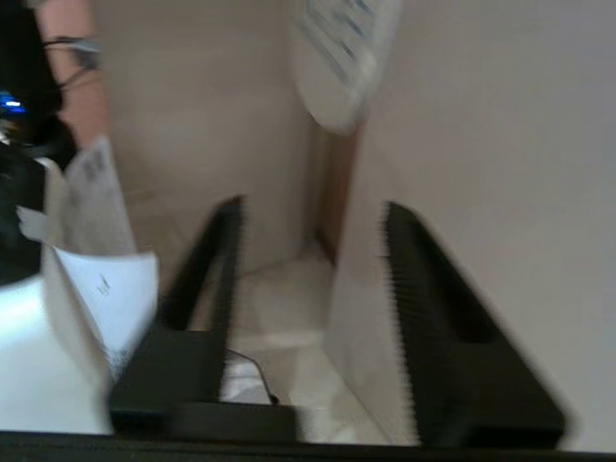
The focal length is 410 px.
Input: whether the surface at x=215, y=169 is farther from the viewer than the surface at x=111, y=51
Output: Yes
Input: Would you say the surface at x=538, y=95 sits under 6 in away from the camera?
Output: No
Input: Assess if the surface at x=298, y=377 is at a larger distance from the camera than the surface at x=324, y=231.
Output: No
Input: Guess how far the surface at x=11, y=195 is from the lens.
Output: 8.8 in
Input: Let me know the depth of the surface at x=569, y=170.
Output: 13.1 in
